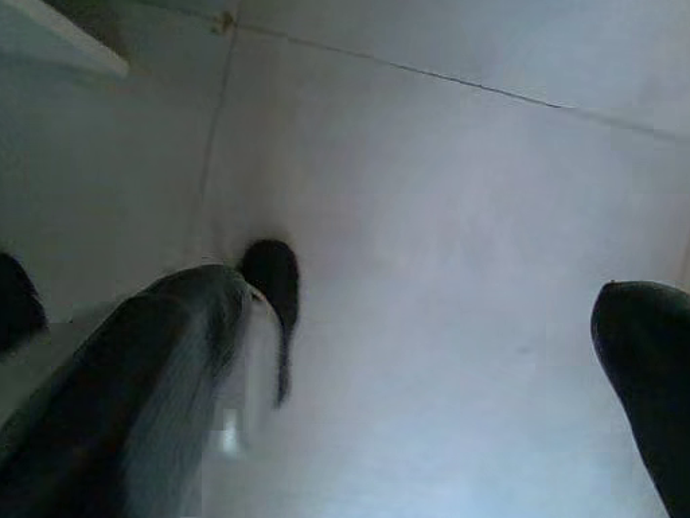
Quick one: depth of pixel [665, 179] in mm?

~632 mm

Quick one: depth of pixel [546, 193] in mm?

~632 mm

Quick one: depth of pixel [474, 163] in mm?

~627 mm

Quick one: depth of pixel [307, 105] in mm?

~616 mm

Quick one: depth of pixel [599, 260] in mm?

~642 mm

Quick one: depth of pixel [370, 191] in mm?

~630 mm

What distance separates pixel [361, 310] from the camera in mm?

~646 mm

